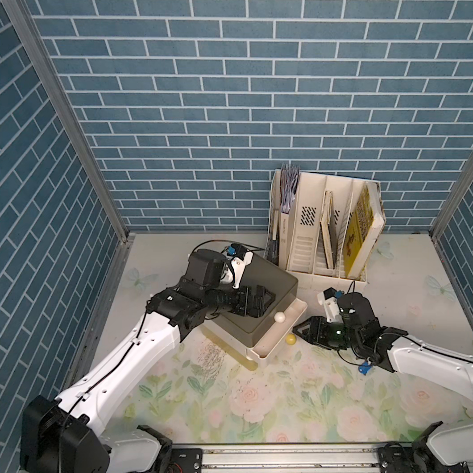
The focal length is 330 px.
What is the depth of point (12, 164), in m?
0.73
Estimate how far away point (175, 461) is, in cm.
75.2
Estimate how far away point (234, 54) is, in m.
0.81
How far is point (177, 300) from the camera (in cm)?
55.9
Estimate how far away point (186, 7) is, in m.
0.73
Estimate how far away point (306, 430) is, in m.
0.81
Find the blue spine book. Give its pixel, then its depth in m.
(278, 247), 0.946 m
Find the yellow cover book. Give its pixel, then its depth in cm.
(367, 224), 92.1 cm
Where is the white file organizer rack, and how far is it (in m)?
(320, 227), 0.997 m
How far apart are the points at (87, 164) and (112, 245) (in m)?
0.31
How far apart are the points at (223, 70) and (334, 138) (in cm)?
36.3
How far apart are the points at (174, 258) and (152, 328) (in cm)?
67.4
